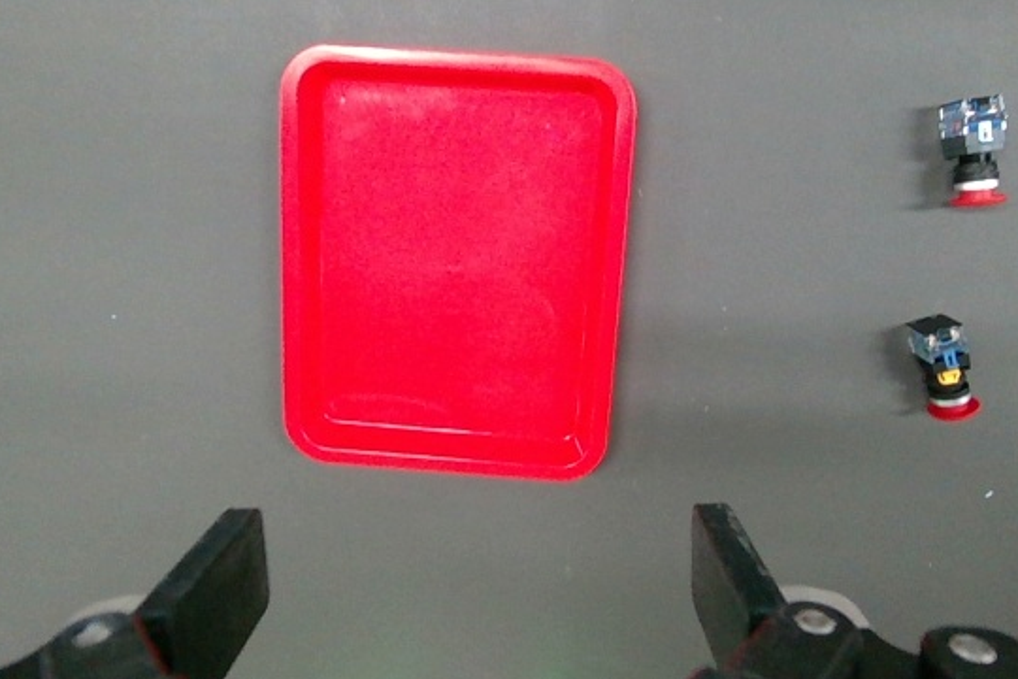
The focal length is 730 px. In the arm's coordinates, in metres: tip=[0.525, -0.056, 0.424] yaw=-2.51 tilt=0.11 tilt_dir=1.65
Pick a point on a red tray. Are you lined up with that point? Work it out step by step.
Red tray: pixel (457, 183)
Going straight down, the gripper lands at: (546, 258)
Error right in the picture ≈ -0.069 m
Error up in the picture ≈ 0.060 m
Picture right, in the arm's axes = (cos(yaw), sin(yaw)) = (cos(-2.51), sin(-2.51)) = (-0.807, -0.590)
Picture up, in the arm's axes = (-sin(yaw), cos(yaw)) = (0.590, -0.807)
Move = error right · picture right + error up · picture up = -0.069 · (-0.807, -0.590) + 0.060 · (0.590, -0.807) = (0.091, -0.008) m
Goal = tip + move = (0.525, -0.056) + (0.091, -0.008) = (0.616, -0.064) m
Distance to move = √(0.091² + (-0.008)²) = 0.091 m
Lined up (within 0.02 m)? 0.091 ≥ 0.02, so no
